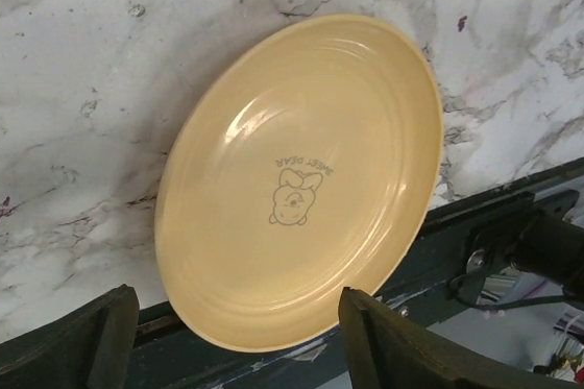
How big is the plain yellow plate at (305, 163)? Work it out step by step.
Real size ≈ 19.1 cm
Edges: (198, 334), (399, 32)
Apparent size = sqrt((399 - 198)^2 + (334 - 32)^2) = 363 px
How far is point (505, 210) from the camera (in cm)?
40.9
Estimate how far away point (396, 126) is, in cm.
26.1
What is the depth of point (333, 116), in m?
0.240
